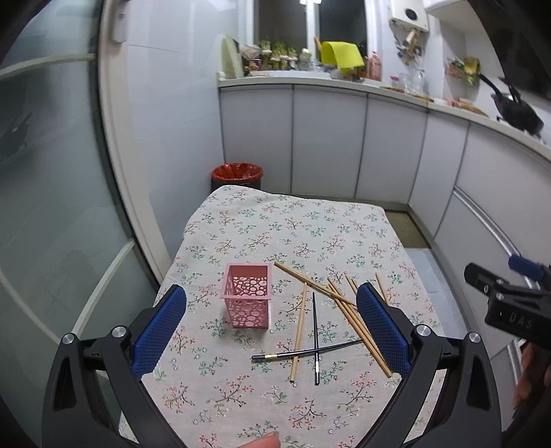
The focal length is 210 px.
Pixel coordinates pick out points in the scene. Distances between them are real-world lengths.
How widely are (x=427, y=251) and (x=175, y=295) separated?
1247 millimetres

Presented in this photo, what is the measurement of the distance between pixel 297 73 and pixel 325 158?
80.6cm

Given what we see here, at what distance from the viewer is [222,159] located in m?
1.161

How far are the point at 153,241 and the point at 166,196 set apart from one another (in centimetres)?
29.7

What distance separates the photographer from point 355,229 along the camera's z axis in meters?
0.591

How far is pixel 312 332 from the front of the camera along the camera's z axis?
1.146ft

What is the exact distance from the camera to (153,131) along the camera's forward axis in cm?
53.0

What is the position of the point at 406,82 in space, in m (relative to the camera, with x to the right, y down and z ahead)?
(0.963, -1.034, 1.012)

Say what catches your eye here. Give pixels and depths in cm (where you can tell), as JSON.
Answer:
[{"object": "pink holder", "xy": [248, 295]}, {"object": "wooden stick", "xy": [299, 331], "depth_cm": 34.8}, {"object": "black chopsticks", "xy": [316, 345], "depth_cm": 32.5}]

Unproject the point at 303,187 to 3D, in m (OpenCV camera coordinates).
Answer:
(0.190, -0.241, 1.240)

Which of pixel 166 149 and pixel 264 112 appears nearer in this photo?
pixel 166 149

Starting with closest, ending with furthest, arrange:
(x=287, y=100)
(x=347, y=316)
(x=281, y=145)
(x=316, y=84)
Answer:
(x=347, y=316)
(x=316, y=84)
(x=287, y=100)
(x=281, y=145)

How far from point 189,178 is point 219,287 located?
0.549m

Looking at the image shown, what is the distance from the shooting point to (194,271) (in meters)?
0.469

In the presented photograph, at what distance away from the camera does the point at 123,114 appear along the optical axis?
10.50 inches

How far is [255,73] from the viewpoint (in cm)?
127.5

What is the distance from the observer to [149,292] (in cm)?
41.8

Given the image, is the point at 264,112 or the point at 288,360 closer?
the point at 288,360
